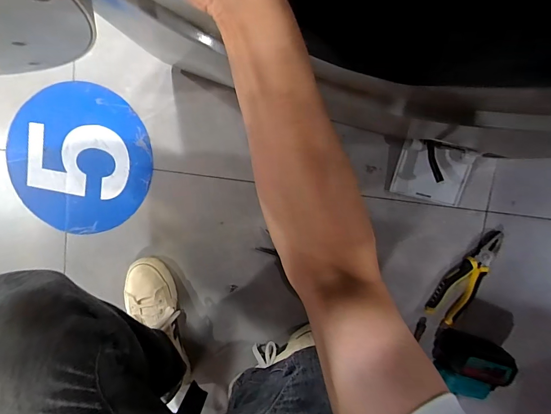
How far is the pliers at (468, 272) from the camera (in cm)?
62.4
